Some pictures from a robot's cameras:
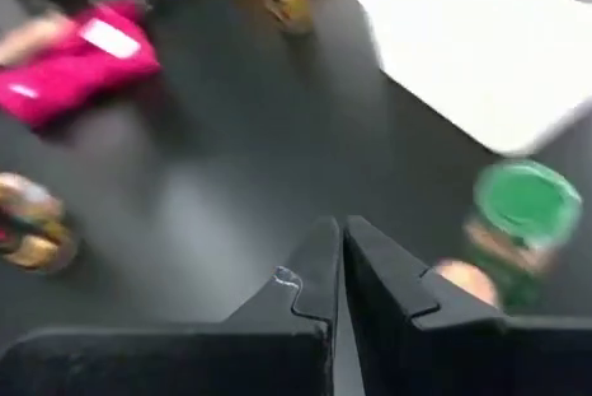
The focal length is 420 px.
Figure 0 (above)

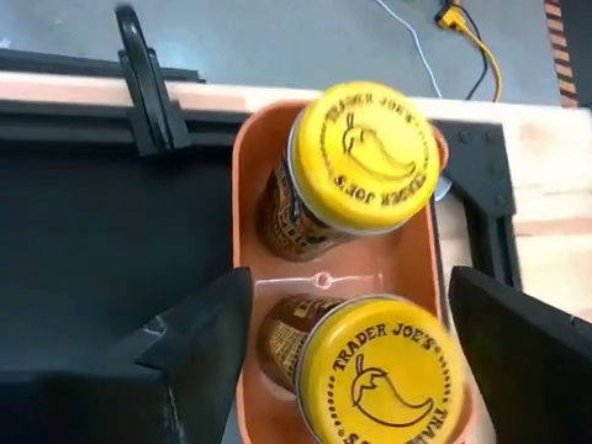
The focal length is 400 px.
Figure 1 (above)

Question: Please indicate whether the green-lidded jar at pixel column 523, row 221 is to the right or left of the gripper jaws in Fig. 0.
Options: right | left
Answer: right

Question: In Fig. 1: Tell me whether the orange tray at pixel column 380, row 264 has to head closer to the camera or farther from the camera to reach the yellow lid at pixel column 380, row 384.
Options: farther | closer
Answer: closer

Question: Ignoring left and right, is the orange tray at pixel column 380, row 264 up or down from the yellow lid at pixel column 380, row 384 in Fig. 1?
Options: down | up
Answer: up

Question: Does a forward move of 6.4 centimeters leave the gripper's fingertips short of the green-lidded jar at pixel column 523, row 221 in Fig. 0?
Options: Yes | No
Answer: Yes

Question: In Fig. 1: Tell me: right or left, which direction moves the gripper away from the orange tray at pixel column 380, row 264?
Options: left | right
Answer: left

